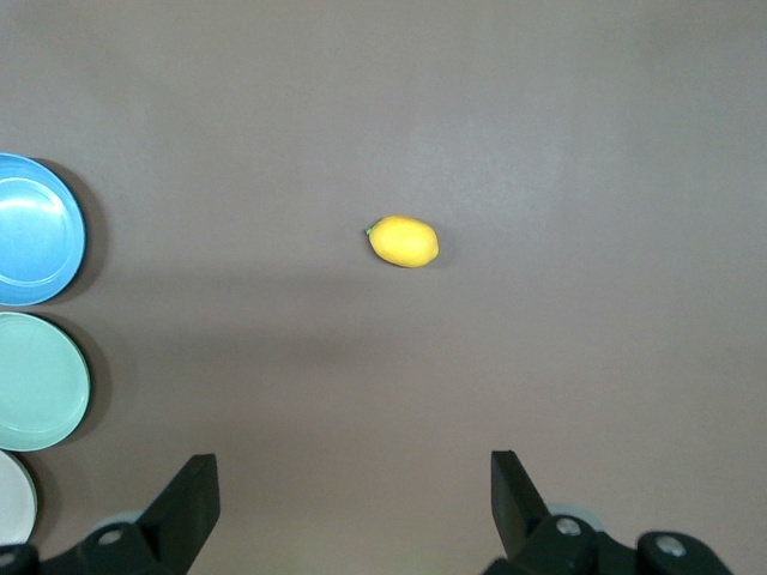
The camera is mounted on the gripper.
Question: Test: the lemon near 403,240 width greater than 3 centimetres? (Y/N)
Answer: Y.

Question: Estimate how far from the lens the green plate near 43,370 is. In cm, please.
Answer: 65

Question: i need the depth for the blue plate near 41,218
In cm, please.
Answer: 61

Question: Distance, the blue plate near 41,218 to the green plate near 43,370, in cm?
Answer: 21

